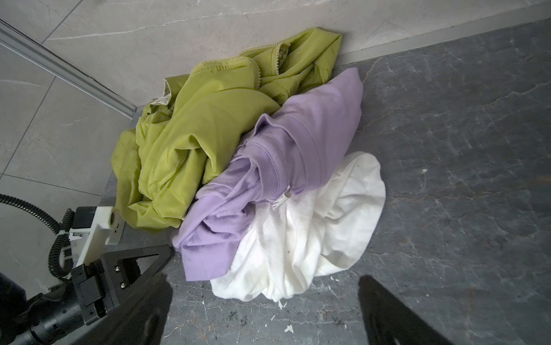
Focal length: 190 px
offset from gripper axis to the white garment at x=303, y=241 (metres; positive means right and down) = (0.043, 0.065)
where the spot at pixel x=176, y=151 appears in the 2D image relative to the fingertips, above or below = above
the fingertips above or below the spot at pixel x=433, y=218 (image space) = below
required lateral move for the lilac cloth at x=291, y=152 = right
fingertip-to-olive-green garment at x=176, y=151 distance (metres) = 0.159
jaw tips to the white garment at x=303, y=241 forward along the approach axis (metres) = 0.089
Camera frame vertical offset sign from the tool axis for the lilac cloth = up
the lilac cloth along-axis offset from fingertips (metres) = 0.115
